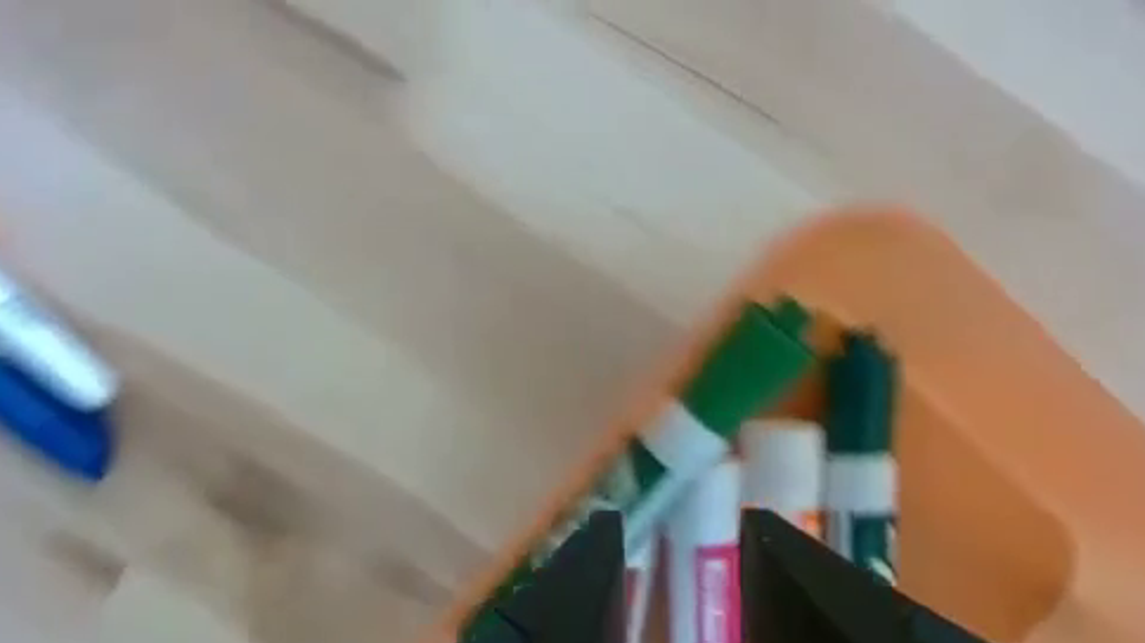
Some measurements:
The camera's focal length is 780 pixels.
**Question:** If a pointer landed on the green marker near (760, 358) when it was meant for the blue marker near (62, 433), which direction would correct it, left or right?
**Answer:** Left.

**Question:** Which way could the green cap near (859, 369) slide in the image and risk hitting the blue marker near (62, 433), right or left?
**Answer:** Left.

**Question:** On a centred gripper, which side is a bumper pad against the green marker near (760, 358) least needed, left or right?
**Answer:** Left.

